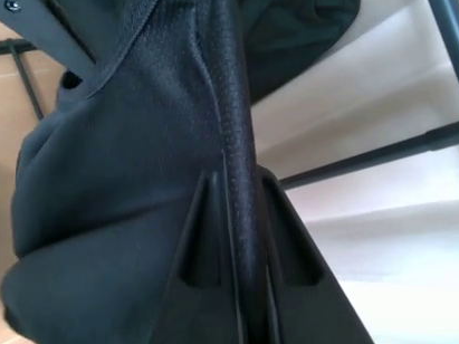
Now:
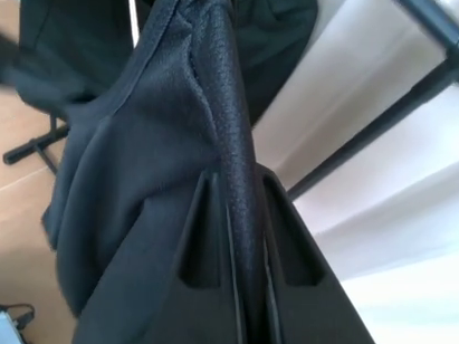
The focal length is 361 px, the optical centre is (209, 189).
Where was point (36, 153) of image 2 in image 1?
[10, 55]
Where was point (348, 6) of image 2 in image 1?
[386, 26]
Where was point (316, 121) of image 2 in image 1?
[310, 123]
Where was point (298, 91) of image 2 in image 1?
[305, 88]
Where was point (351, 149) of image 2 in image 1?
[345, 167]
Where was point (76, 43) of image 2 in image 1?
out of view
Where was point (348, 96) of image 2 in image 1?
[351, 111]
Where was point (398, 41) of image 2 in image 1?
[417, 78]
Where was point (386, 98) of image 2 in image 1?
[385, 126]
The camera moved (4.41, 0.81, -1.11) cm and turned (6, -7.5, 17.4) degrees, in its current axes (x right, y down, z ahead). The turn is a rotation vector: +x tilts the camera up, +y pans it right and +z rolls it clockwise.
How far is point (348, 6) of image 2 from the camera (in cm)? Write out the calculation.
In image 1: (386, 26)
Lens distortion: small
Corrected for the turn = (386, 26) rotated by (-6, 7.5, -17.4) degrees = (383, 8)
Shift in x = 383 - 348 = 35 px
Pixels from centre = 383 - 209 = 174 px
Depth = (focal length · move right - pixels from centre · move ahead) / shift = (361 · 4.41 - 174 · (-1.11)) / 35 = (1592.01 - (-193.14)) / 35 = 1785.15 / 35 = 51.0 cm
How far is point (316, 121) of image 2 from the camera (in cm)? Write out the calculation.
In image 1: (310, 123)
Lens distortion: small
Corrected for the turn = (310, 123) rotated by (-6, 7.5, -17.4) degrees = (340, 124)
Shift in x = 340 - 316 = 24 px
Pixels from centre = 340 - 209 = 131 px
Depth = (focal length · move right - pixels from centre · move ahead) / shift = (361 · 4.41 - 131 · (-1.11)) / 24 = (1592.01 - (-145.41)) / 24 = 1737.42 / 24 = 72.4 cm
